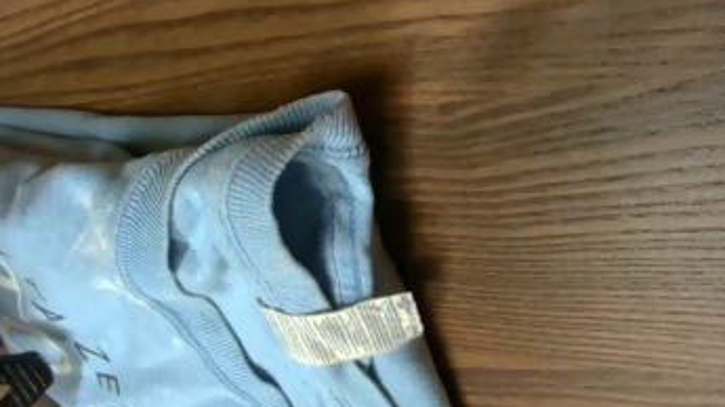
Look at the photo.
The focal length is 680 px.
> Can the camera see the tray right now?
nope
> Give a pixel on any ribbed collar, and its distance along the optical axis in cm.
column 295, row 206, 18.2 cm
